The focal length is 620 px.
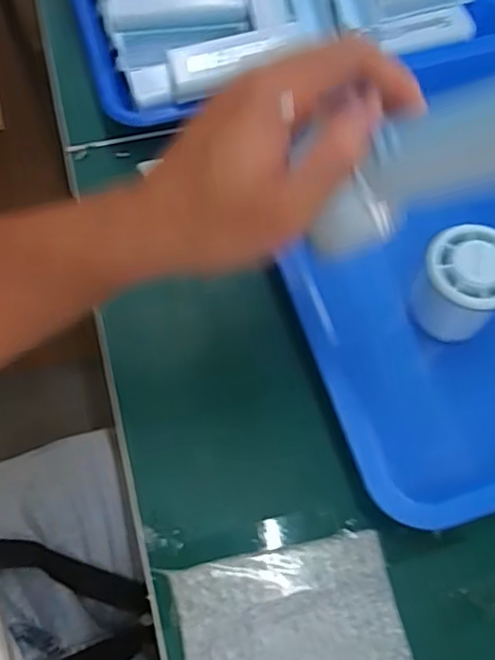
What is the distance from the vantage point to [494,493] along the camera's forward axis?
1.166 ft

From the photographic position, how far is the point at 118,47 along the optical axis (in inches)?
19.82

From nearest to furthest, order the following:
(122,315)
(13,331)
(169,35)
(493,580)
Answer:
(13,331) → (493,580) → (122,315) → (169,35)

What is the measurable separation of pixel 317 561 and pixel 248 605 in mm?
48

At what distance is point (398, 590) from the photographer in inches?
14.33

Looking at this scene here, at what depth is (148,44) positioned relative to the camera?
505mm

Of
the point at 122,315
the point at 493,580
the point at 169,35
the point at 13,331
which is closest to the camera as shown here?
the point at 13,331

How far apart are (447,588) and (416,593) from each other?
0.018 metres

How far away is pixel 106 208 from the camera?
0.971 ft

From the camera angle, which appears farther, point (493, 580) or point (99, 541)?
point (99, 541)

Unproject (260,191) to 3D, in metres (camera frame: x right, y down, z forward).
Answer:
(0.005, -0.055, 0.254)

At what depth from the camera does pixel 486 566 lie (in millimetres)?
364

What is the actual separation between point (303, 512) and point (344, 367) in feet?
0.334

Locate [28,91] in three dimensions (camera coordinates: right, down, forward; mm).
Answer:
(-222, -240, 654)

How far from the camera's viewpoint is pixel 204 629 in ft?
1.132

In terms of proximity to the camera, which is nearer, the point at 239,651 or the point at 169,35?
the point at 239,651

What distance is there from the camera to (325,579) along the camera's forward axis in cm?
35.9

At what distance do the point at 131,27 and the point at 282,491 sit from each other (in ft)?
1.216

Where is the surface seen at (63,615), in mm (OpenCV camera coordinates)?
(-144, 224, 474)

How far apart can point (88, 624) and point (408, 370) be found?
0.322 meters

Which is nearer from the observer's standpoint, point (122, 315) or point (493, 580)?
point (493, 580)

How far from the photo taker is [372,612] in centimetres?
34.6

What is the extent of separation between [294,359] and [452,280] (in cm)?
11.3
